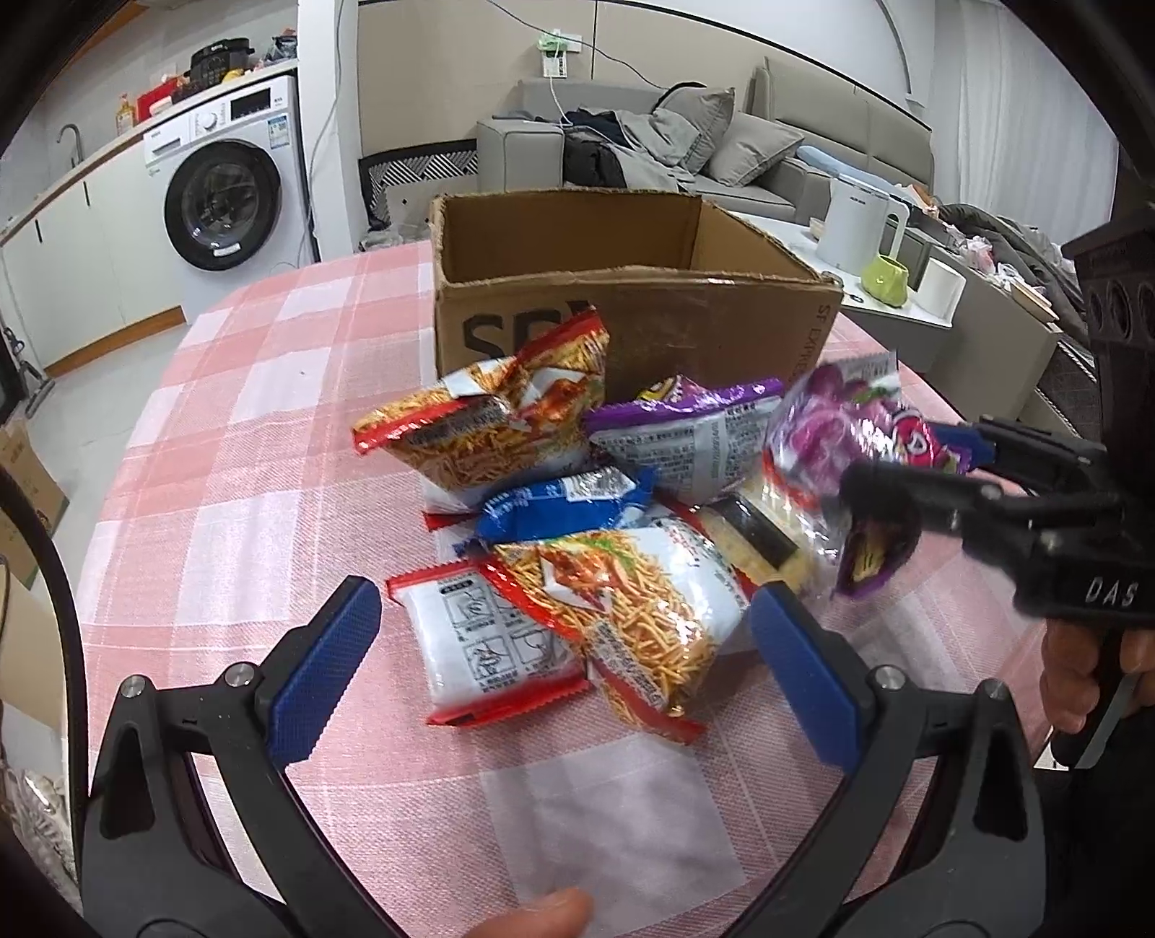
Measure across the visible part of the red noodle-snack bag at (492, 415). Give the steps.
Physical size ≈ 4.9 cm
Edge pixels: (469, 365), (524, 483)
Apparent size = √((524 − 469)² + (483 − 365)²) = 130 px
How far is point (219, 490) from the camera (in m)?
0.220
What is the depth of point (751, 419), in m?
0.188
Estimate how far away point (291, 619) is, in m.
0.173
